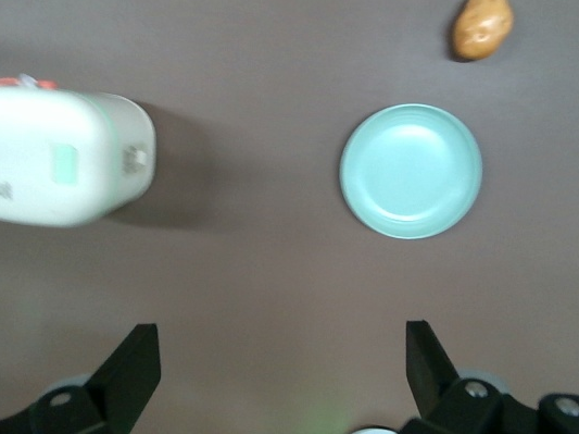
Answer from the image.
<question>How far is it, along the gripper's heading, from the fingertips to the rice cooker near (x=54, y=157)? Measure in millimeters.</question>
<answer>~307 millimeters</answer>
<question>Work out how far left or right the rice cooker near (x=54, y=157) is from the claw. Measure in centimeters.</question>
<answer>28 centimeters to the left</answer>
